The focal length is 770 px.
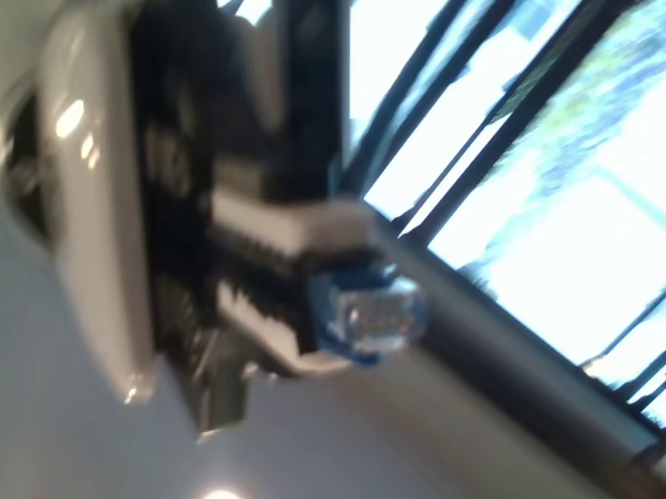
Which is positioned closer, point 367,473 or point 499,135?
point 367,473

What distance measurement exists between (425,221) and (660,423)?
80.4 cm

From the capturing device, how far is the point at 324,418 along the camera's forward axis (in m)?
1.530

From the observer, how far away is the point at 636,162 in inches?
90.92

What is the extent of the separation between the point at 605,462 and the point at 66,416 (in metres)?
1.350

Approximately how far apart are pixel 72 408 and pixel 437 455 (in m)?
0.938

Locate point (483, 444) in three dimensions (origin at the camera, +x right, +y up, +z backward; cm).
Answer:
(36.5, -47.2, -187.1)

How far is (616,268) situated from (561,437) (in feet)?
1.607

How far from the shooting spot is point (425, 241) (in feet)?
7.368

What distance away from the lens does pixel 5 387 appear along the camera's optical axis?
4.023 feet

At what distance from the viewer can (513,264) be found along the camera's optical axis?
221.9 centimetres

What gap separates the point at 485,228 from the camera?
2.265 meters

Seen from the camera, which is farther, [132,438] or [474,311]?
[474,311]

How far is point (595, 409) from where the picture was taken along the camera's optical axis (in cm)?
197.5

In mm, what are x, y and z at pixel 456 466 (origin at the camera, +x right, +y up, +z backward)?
(297, -522, -1849)

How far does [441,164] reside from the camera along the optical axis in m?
2.182
